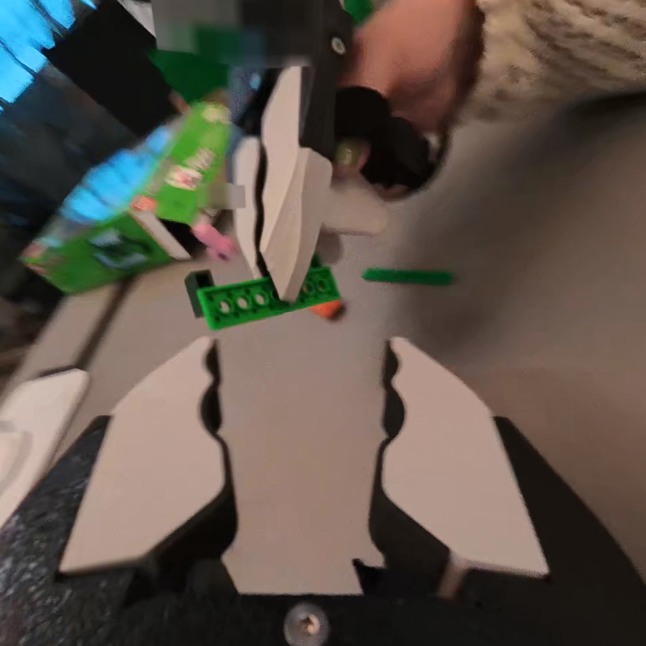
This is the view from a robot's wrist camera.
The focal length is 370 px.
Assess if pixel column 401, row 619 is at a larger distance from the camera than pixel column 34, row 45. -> No
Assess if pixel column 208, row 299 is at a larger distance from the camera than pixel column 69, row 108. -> No
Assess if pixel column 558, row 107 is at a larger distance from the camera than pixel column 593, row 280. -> Yes
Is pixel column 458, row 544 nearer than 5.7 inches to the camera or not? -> Yes
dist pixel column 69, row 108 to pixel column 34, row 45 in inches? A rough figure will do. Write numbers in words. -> Fifty-one inches
